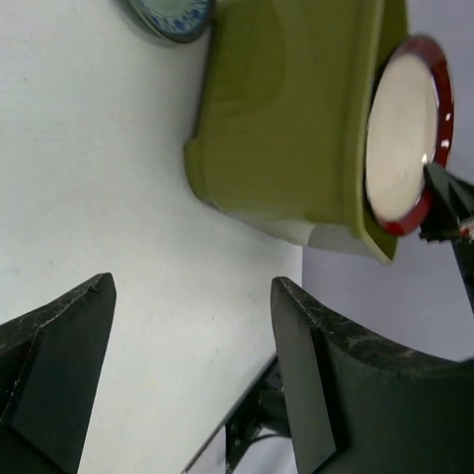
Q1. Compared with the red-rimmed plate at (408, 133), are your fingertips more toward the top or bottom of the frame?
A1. The fingertips are closer to the bottom edge than the red-rimmed plate at (408, 133).

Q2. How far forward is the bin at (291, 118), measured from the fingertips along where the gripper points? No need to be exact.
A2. Approx. 20 cm.

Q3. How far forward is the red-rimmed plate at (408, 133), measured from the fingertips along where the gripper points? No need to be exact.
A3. Approx. 29 cm.

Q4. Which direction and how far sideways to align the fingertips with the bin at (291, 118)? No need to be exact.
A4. 7 cm right, approximately.

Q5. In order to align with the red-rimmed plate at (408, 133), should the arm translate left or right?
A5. Right, no doubt.

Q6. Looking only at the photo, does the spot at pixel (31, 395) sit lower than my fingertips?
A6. Yes.

